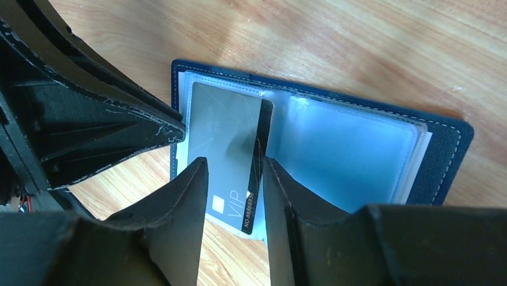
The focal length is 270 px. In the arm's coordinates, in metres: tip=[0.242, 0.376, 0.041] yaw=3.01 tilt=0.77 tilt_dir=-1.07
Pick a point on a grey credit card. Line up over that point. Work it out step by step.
Grey credit card: pixel (228, 145)
Spot straight below the gripper: (235, 156)
Offset right in the picture ≈ -0.005 m
Offset up in the picture ≈ 0.005 m
Picture right, in the arm's axes = (cos(yaw), sin(yaw)) = (cos(3.01), sin(3.01)) = (-0.991, 0.131)
Picture up, in the arm's axes = (-sin(yaw), cos(yaw)) = (-0.131, -0.991)
Move = offset right · picture right + offset up · picture up = -0.005 · (-0.991, 0.131) + 0.005 · (-0.131, -0.991) = (0.004, -0.006) m
Target = tip + move = (0.242, 0.376) + (0.004, -0.006) = (0.246, 0.370) m
Distance to move = √(0.004² + (-0.006)²) = 0.007 m
Lined up already (within 0.02 m)? 0.007 < 0.02, so yes
